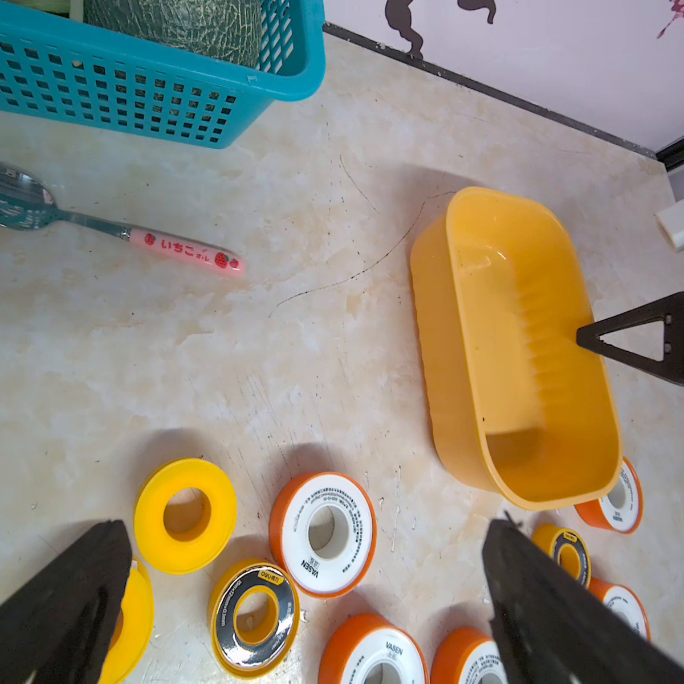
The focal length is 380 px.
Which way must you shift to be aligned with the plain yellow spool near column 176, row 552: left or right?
left
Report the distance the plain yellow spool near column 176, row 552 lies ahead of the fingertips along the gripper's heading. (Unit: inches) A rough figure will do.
3
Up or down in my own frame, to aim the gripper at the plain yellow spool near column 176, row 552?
down
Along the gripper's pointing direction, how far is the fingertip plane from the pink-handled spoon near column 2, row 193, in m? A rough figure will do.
0.17
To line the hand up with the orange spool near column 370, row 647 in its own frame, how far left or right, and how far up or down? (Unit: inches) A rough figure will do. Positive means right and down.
2, 8
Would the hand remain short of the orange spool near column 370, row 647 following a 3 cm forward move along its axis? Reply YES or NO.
YES
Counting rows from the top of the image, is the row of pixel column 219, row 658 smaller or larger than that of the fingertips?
larger
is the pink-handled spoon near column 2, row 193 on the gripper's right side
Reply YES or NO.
NO
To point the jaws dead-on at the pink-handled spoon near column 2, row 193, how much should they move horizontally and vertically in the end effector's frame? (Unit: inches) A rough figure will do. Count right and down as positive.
-7, -2
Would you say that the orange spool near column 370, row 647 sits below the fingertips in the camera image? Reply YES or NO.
YES
